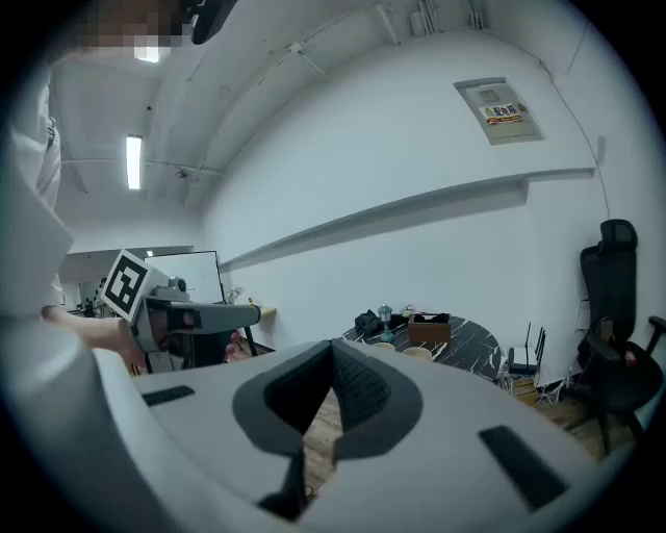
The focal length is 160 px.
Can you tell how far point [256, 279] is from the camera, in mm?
2019 mm
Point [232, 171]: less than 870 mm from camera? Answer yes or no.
no
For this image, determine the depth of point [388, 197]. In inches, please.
35.7 in
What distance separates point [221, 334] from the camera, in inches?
6.3 in
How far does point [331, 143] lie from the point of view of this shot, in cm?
108.5 cm
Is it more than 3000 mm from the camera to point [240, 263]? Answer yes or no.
no
